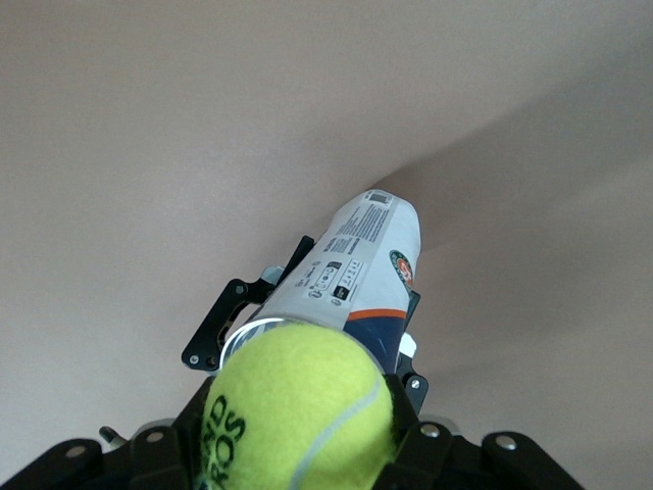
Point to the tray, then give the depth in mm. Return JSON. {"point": null, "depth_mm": null}
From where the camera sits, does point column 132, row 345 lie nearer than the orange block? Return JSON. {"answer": null}
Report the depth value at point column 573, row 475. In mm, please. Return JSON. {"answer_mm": 386}
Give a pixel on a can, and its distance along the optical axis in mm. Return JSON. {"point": [357, 277], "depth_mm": 160}
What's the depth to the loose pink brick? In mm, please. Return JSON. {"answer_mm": null}
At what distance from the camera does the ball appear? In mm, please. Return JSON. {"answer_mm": 105}
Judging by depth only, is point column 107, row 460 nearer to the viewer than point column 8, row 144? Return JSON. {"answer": true}
